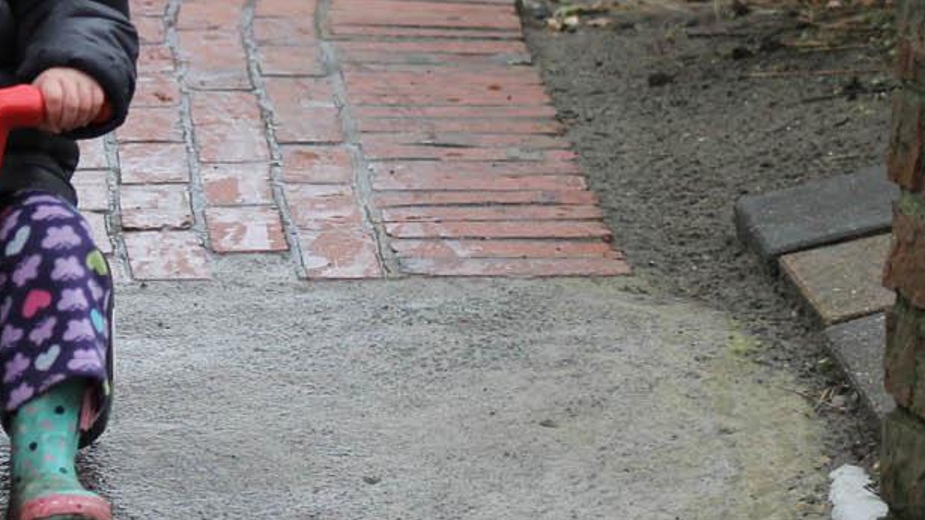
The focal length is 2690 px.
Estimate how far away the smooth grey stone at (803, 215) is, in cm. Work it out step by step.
Endpoints: (738, 233), (893, 195)
True size ≈ 26.3 cm
Apparent size = √((893 − 738)² + (233 − 195)²) = 160 px
Distance = focal length × true size ÷ apparent size = 2690 × 26.3 ÷ 160 = 442.2 cm
